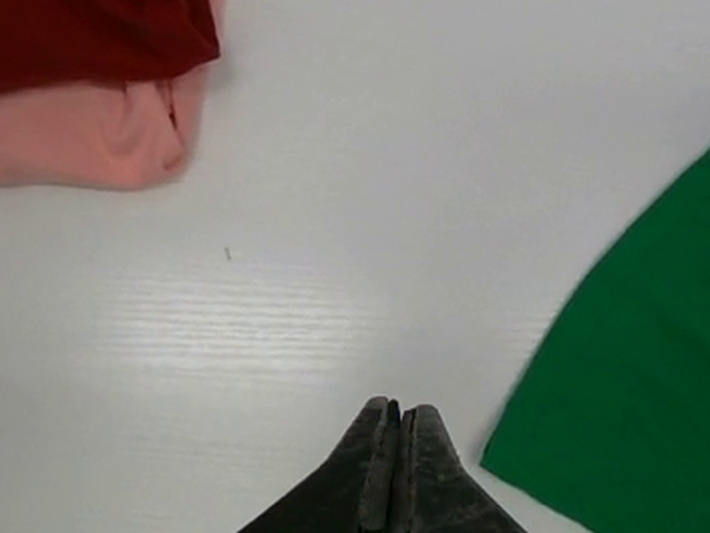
Tell me the distance from the viewpoint to the salmon pink t-shirt at 53,153. Answer in centimetres. Reply in plain English. Answer: The salmon pink t-shirt at 53,153 appears at a camera distance of 41.7 centimetres.
distance from camera to the spot at pixel 479,399? Answer in centimetres. Reply in plain English. Answer: The spot at pixel 479,399 lies at roughly 41.7 centimetres from the camera.
Depth to the spot at pixel 672,330, please. Answer in centimetres. Reply in plain English. Answer: The image puts the spot at pixel 672,330 at a depth of 41.9 centimetres.
